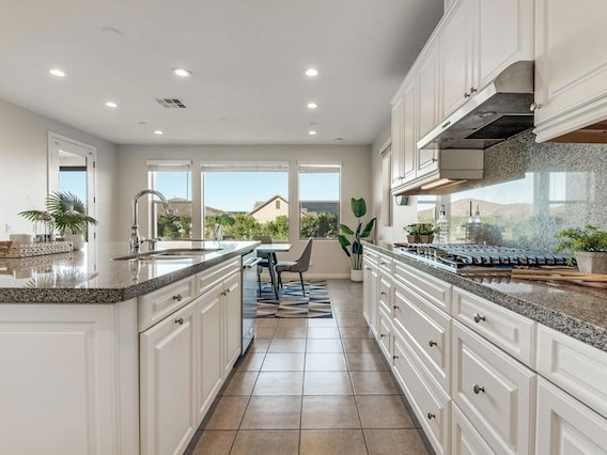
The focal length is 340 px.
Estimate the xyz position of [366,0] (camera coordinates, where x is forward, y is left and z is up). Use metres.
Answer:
(2.43, -0.45, 1.64)

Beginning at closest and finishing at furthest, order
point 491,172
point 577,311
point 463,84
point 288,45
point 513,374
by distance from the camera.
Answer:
point 577,311 → point 513,374 → point 463,84 → point 491,172 → point 288,45

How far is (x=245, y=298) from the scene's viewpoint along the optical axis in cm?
286

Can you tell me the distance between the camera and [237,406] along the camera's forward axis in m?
2.15

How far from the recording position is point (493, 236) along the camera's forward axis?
2.28 m

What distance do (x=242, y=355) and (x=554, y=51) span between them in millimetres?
2750

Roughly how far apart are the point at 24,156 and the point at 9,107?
655mm

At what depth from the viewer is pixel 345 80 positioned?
3803 millimetres

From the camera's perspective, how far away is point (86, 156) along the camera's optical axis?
6261 millimetres

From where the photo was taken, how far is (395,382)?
7.93ft

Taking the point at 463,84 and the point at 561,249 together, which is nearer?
the point at 561,249

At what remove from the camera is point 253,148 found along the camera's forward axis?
277 inches

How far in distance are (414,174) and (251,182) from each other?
482 centimetres

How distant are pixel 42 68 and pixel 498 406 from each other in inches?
188

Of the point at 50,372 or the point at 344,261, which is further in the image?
the point at 344,261

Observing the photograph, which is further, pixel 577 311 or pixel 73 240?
pixel 73 240

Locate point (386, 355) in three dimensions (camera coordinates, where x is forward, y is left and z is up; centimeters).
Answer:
(256, -63, -97)

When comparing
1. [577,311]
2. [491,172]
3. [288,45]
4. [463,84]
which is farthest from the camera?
[288,45]

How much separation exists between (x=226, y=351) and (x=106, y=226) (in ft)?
19.3

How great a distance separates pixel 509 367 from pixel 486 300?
0.21 m

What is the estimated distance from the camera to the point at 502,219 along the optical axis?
7.07 feet

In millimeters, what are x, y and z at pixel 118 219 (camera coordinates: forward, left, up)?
(7272, 3897, 168)

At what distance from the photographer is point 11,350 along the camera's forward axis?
1.08 m
